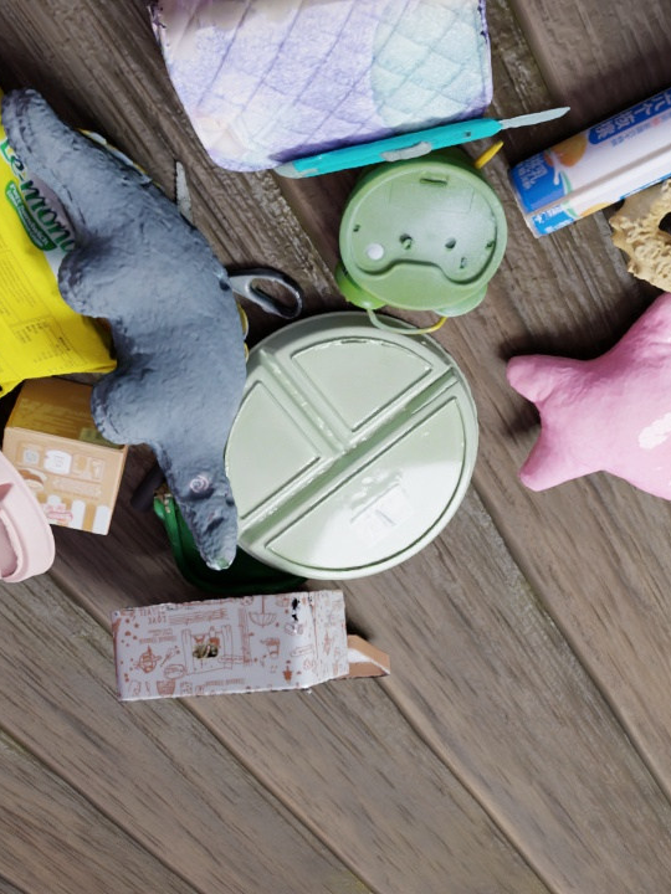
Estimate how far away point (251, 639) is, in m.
0.99
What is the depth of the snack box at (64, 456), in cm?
93.7
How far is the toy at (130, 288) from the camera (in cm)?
80.3
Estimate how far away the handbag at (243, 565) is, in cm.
97.9
